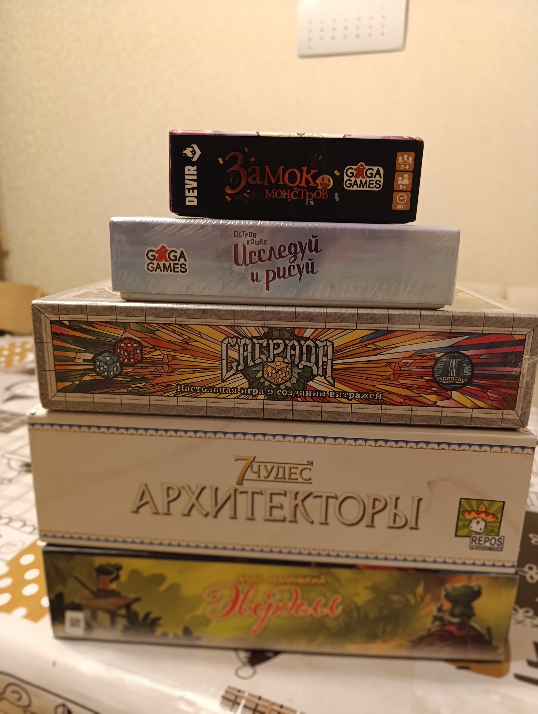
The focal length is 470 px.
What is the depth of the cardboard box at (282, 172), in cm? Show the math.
Opposite edges: (169, 173), (419, 182)
Physical size ~ 16.3 cm
Size in the image = sqrt((419 - 169)**2 + (182 - 173)**2) = 250 px
Distance = focal length * physical size / size in the image = 470 * 16.3 / 250 = 30.6 cm
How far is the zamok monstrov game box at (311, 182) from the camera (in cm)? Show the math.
Opposite edges: (170, 173), (419, 181)
Physical size ~ 16.3 cm
Size in the image = sqrt((419 - 170)**2 + (181 - 173)**2) = 249 px
Distance = focal length * physical size / size in the image = 470 * 16.3 / 249 = 30.8 cm
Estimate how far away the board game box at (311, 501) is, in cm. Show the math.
Opposite edges: (34, 479), (524, 501)
Physical size ~ 37.3 cm
Size in the image = sqrt((524 - 34)**2 + (501 - 479)**2) = 490 px
Distance = focal length * physical size / size in the image = 470 * 37.3 / 490 = 35.8 cm
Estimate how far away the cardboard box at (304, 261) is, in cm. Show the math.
Opposite edges: (111, 258), (456, 267)
Physical size ~ 23.9 cm
Size in the image = sqrt((456 - 111)**2 + (267 - 258)**2) = 345 px
Distance = focal length * physical size / size in the image = 470 * 23.9 / 345 = 32.6 cm
